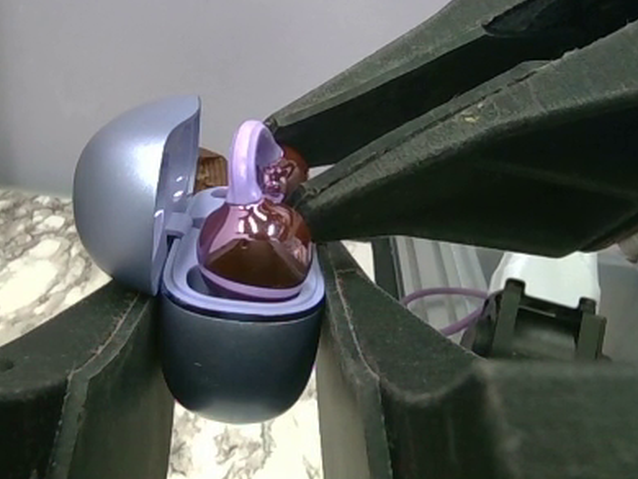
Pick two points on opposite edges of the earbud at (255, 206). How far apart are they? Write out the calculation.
Physical span: about 2.8 cm
Endpoints: (255, 121), (255, 298)
Span in pixels = 298 - 121 = 177 px
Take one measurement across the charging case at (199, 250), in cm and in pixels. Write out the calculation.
Physical span: about 5.5 cm
Endpoints: (120, 117), (290, 404)
Span in pixels = sqrt((290 - 120)^2 + (404 - 117)^2) = 334 px
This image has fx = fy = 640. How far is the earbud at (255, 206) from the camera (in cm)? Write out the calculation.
Depth = focal length * physical span / span in pixels = 640 * 2.8 / 177 = 10.1 cm
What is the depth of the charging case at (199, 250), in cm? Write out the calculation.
Depth = focal length * physical span / span in pixels = 640 * 5.5 / 334 = 10.5 cm
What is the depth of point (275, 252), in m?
0.10
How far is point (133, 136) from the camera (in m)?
0.10
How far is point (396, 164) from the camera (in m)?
0.11
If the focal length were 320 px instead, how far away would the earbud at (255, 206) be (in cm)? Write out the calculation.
Depth = focal length * physical span / span in pixels = 320 * 2.8 / 177 = 5.1 cm
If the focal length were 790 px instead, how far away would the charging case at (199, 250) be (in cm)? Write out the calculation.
Depth = focal length * physical span / span in pixels = 790 * 5.5 / 334 = 13.0 cm
